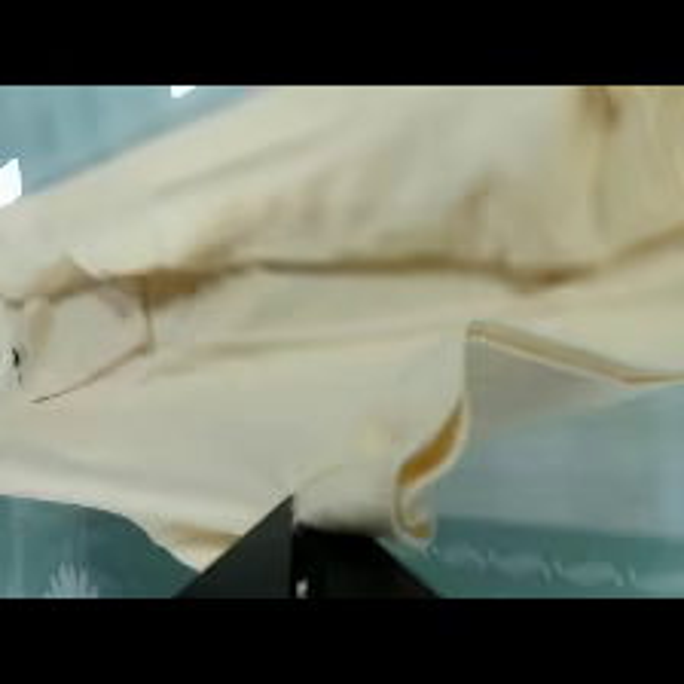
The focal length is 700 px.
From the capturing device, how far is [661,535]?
292 mm

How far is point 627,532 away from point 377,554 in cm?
19.7

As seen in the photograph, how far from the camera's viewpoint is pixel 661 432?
29.1 centimetres

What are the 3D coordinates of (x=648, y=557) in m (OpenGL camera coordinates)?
(0.148, -0.075, -0.296)

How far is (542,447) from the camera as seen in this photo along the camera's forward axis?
32.6 centimetres

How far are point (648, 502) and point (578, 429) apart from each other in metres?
0.04

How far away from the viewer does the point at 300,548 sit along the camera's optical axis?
17.2cm

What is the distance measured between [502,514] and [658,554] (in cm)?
7.0

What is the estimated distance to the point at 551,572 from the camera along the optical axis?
1.069 feet

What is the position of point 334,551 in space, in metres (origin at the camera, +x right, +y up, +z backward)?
(0.008, -0.037, -0.153)

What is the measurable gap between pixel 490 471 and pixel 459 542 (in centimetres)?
4.1

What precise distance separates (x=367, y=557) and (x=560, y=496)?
20.3 centimetres

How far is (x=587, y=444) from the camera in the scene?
0.31 metres

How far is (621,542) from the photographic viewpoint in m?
0.30

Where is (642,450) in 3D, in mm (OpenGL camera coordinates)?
(146, -30, -296)

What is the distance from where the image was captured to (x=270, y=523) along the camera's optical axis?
0.17 metres

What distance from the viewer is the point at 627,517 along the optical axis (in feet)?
0.99

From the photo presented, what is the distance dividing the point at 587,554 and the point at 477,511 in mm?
55
